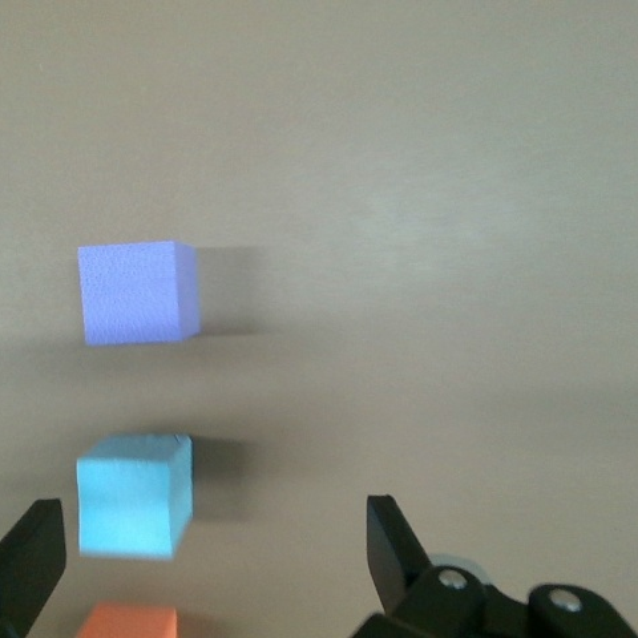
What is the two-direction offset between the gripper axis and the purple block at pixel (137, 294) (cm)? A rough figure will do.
6 cm to the left and 6 cm up
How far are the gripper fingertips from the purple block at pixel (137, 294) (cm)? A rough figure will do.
17 cm
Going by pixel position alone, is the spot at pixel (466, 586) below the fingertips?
yes
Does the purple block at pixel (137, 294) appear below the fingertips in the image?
no
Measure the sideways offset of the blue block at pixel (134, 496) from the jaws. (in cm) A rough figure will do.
5 cm to the left
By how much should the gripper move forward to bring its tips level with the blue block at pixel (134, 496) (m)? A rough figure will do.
0.12 m
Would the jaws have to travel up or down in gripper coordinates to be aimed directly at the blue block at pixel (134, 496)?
down
